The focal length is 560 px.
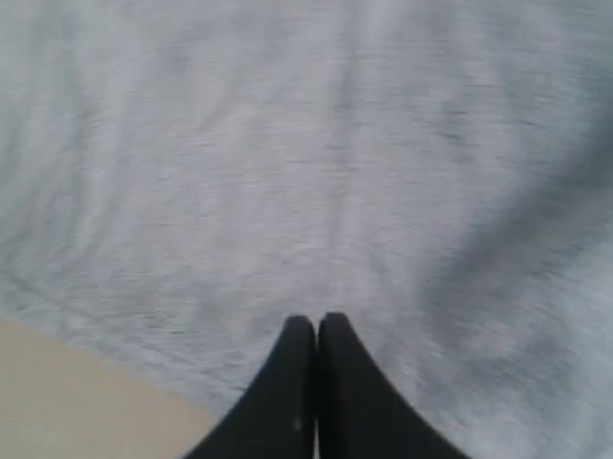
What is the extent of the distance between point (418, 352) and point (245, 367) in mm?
63

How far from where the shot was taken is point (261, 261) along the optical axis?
0.19 metres

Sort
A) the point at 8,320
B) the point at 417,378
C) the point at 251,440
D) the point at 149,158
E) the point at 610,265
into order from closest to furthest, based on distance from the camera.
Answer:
the point at 251,440
the point at 610,265
the point at 417,378
the point at 149,158
the point at 8,320

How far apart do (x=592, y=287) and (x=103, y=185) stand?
0.17 meters

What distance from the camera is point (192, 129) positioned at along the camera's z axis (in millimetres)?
198

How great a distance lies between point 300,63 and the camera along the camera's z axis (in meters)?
0.18

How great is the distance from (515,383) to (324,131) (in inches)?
3.69

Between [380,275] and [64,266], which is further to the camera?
[64,266]

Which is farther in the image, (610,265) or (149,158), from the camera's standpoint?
(149,158)

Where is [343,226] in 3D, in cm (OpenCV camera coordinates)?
(1.2, -0.1, 17.9)

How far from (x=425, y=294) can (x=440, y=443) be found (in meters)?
0.10

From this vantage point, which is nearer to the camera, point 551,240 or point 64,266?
point 551,240

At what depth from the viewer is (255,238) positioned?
0.633ft

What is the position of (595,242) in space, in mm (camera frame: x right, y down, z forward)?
(77, 3, 151)

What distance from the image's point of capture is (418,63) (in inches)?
6.38

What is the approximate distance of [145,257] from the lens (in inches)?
8.43

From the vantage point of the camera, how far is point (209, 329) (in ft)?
0.67

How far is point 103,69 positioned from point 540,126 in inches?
6.00

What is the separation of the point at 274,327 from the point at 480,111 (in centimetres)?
9.7

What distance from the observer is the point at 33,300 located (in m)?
0.24

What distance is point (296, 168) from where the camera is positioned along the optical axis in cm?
18.3

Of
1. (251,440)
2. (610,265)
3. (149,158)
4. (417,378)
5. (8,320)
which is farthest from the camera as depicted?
(8,320)

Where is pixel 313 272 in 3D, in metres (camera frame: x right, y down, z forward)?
(0.002, 0.014, 0.186)
